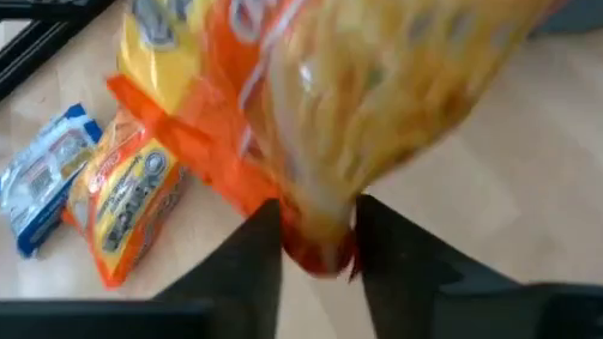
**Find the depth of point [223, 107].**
110 mm, roughly.

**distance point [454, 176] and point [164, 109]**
I get 210 mm.

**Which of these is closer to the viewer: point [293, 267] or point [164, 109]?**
point [164, 109]

